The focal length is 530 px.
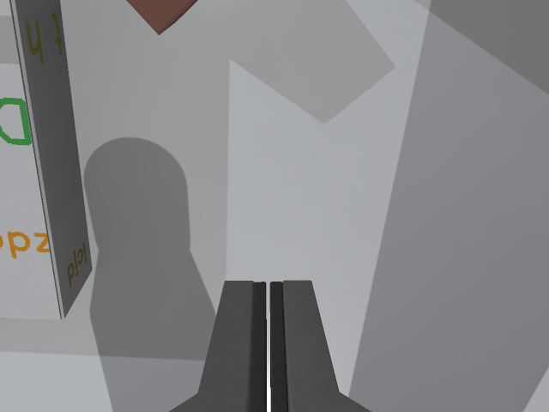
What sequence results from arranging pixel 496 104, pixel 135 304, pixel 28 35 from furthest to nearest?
1. pixel 135 304
2. pixel 496 104
3. pixel 28 35

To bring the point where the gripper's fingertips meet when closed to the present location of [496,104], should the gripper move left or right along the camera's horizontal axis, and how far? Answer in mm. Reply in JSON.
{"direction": "right", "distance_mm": 77}

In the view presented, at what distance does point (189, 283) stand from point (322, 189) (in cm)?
6.7

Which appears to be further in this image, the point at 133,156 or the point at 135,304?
the point at 135,304

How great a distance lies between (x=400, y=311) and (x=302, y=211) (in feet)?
0.21

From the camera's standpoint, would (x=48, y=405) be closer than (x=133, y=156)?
No

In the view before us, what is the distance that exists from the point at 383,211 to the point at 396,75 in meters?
0.05

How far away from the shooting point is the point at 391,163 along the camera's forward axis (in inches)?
7.48

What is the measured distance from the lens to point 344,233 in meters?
0.20

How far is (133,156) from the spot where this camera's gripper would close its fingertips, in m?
0.10

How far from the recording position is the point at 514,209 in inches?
7.79

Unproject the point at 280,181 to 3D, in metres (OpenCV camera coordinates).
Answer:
(0.002, -0.009, 0.193)

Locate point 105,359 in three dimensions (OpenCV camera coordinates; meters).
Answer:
(-0.075, 0.068, 0.232)

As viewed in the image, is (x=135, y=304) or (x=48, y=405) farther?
(x=48, y=405)

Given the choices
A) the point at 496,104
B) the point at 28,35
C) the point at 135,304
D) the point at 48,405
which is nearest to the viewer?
the point at 28,35

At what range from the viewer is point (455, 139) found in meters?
0.19

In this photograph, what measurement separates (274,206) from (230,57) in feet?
0.19

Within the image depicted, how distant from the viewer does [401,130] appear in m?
0.18

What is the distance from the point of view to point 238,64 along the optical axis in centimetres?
17.4

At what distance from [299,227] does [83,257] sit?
8.3cm

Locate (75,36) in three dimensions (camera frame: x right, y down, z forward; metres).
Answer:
(-0.065, -0.055, 0.171)

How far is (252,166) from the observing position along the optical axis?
0.626ft

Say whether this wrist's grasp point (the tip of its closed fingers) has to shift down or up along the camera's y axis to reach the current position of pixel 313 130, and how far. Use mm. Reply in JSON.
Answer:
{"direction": "up", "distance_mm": 50}

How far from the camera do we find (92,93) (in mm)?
179

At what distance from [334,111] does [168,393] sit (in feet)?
0.49

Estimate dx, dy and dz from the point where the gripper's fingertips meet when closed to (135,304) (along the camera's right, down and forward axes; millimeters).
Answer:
(-57, 18, 111)

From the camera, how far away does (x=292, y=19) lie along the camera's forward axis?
0.551 feet
